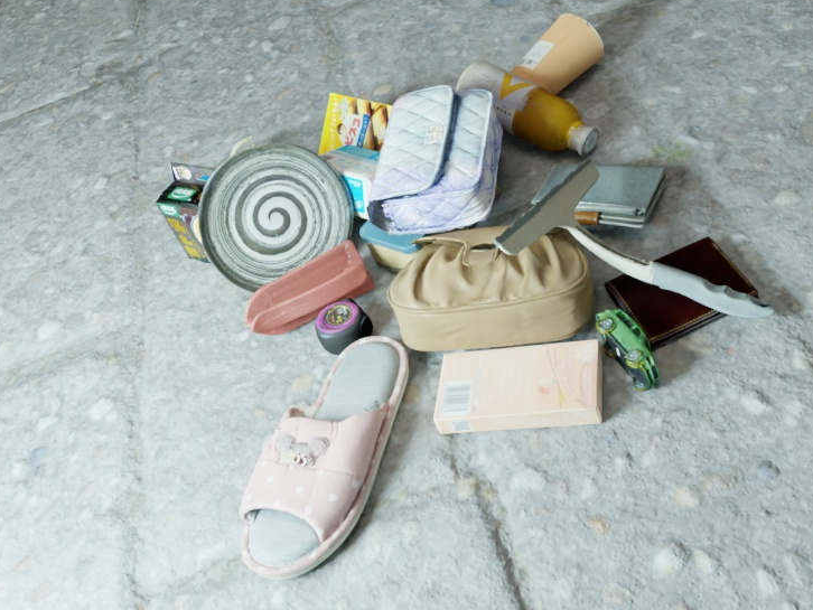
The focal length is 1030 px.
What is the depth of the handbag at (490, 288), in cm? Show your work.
Edge pixels: (387, 296), (593, 278)
True span: about 21.1 cm
Apparent span = sqrt((593 - 387)^2 + (296 - 278)^2) = 207 px
Distance = focal length * true span / apparent span = 1030 * 21.1 / 207 = 105.0 cm
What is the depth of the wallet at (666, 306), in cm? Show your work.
Edge pixels: (630, 315), (736, 266)
True span: about 11.6 cm
Apparent span = sqrt((736 - 630)^2 + (315 - 266)^2) = 117 px
Distance = focal length * true span / apparent span = 1030 * 11.6 / 117 = 102.1 cm
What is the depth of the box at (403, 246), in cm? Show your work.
Edge pixels: (362, 239), (493, 199)
True span: about 15.9 cm
Apparent span = sqrt((493 - 362)^2 + (239 - 199)^2) = 137 px
Distance = focal length * true span / apparent span = 1030 * 15.9 / 137 = 119.5 cm
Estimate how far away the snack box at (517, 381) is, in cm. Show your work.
Edge pixels: (436, 394), (601, 382)
True span: about 15.8 cm
Apparent span = sqrt((601 - 436)^2 + (394 - 382)^2) = 165 px
Distance = focal length * true span / apparent span = 1030 * 15.8 / 165 = 98.6 cm
